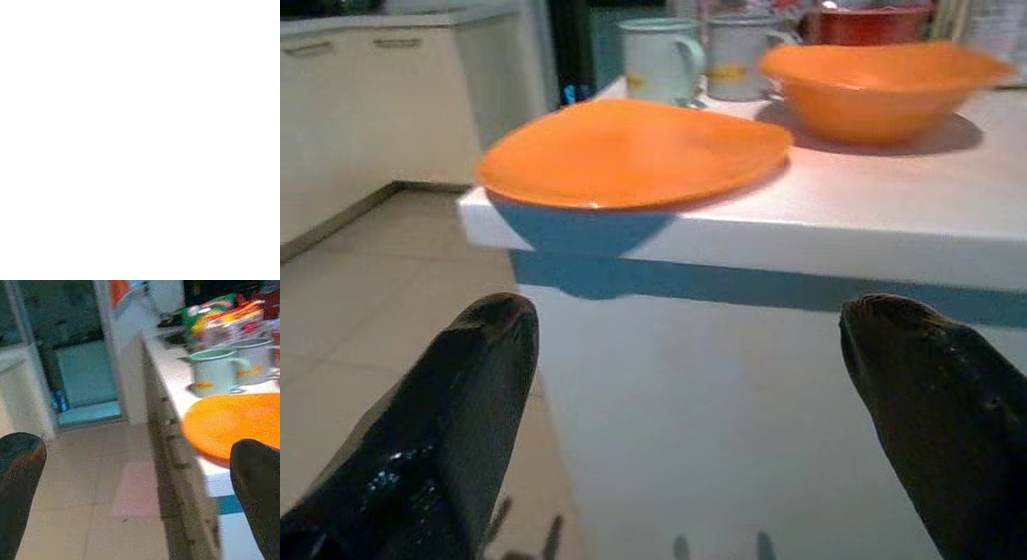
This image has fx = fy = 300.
Input: Let me know whether the spot at pixel (205, 326) is farther from the camera than 40 in.
1: Yes 2: No
Output: 2
Input: At what distance from the camera does the plate near (267, 427) appear?
1: 17 in 2: 8 in 3: 11 in
Output: 1
Input: In this picture, how far from the camera is the spot at pixel (185, 314)?
1: 32 in 2: 48 in
Output: 1
Input: Camera distance of the spot at pixel (9, 492)? No need to be exact.
Output: 3 in.
Input: Which is nearer in depth, the spot at pixel (202, 297) or the spot at pixel (268, 365)?
1: the spot at pixel (202, 297) 2: the spot at pixel (268, 365)
Output: 2
